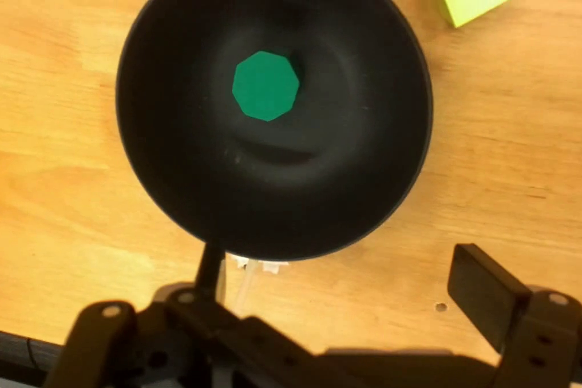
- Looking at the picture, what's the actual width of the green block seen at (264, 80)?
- From the image, the width of the green block seen at (264, 80) is estimated at 1.5 inches.
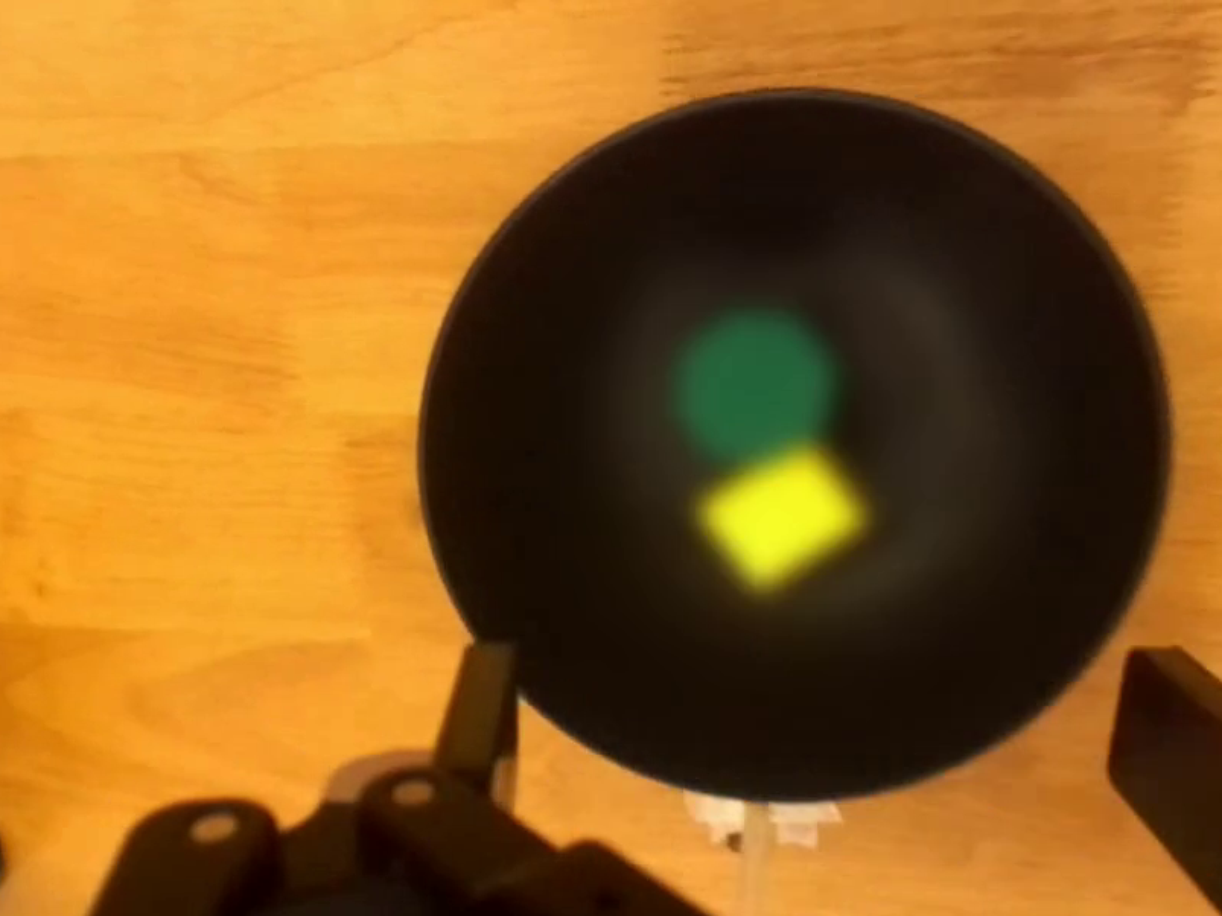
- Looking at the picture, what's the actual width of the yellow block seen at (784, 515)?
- From the image, the width of the yellow block seen at (784, 515) is estimated at 1.7 inches.
